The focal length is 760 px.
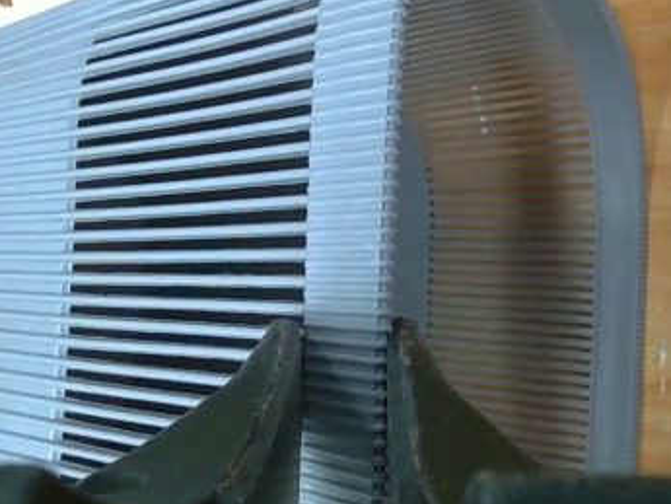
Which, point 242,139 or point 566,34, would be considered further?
point 566,34

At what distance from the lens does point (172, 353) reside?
0.169 metres

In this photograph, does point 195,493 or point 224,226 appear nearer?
point 195,493

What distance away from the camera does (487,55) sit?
0.243 meters

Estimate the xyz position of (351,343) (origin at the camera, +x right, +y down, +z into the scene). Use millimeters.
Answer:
(3, 17, 138)

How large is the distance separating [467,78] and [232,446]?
19.1 centimetres

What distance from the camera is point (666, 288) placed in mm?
321

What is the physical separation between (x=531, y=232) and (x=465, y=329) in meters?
0.043

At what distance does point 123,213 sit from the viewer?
0.184 meters

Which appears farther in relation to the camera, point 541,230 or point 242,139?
point 541,230

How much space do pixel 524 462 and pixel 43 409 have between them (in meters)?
0.148

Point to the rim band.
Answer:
[349,168]

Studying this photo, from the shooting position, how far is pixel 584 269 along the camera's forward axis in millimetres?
265

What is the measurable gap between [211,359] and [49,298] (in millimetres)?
59

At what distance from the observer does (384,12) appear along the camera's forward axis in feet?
0.473

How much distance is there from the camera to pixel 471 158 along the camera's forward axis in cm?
27.0

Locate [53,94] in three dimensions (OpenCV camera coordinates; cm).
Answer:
(-7.5, -4.2, 20.5)

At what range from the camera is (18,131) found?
8.38 inches
